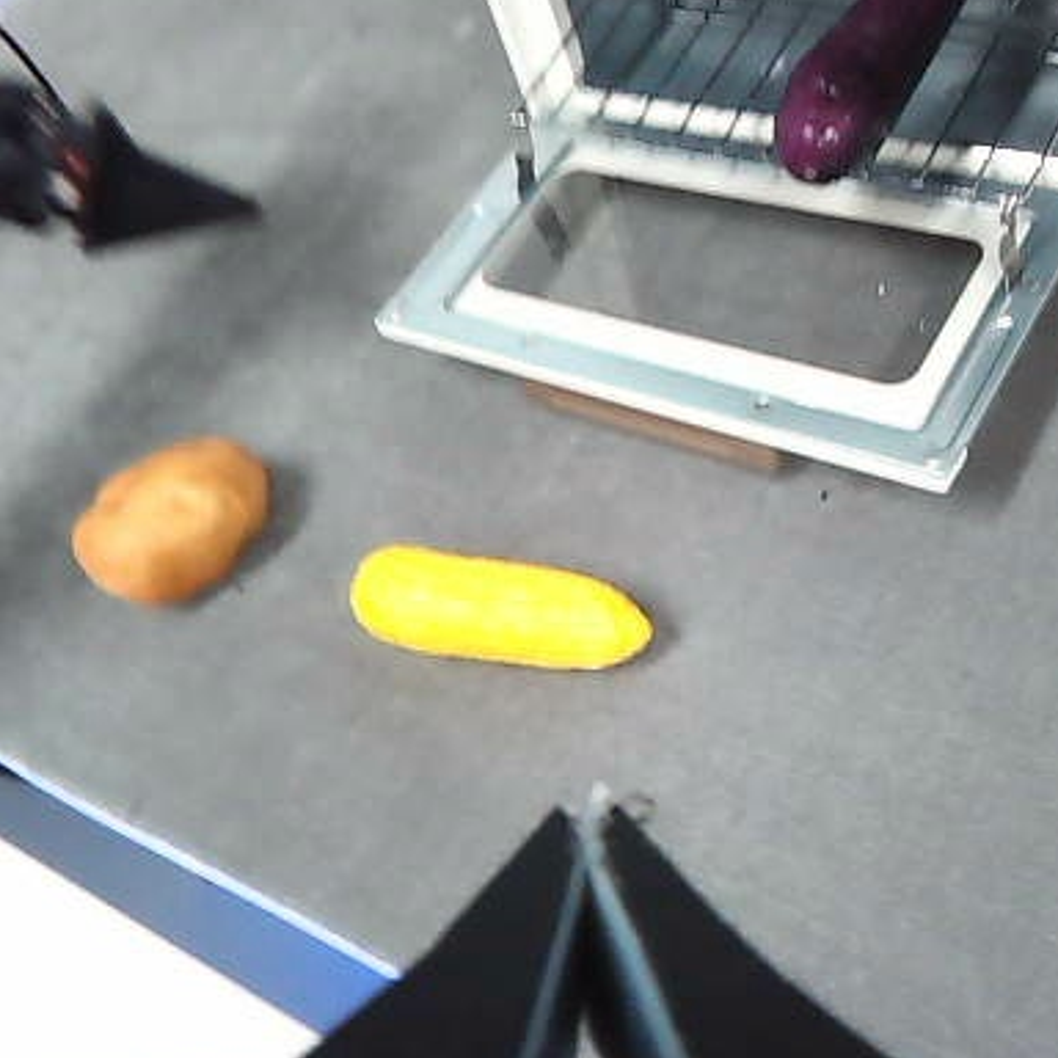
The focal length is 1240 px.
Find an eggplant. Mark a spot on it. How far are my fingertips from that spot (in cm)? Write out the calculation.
Where the fingertips would meet: pixel (591, 836), depth ≈ 13.4 cm
Eggplant: pixel (849, 89), depth ≈ 48.2 cm
Forward = object depth − fingertip depth = 48.2 − 13.4 = 34.8 cm
Right of the fingertips ≈ 9.9 cm
Down from the fingertips ≈ -22.2 cm
Straight-line distance = √(forward² + right² + down²) = √(34.8² + 9.9² + (-22.2)²) = 42.4 cm
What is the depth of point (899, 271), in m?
0.590
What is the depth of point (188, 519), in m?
0.563
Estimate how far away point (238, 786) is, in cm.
54.0
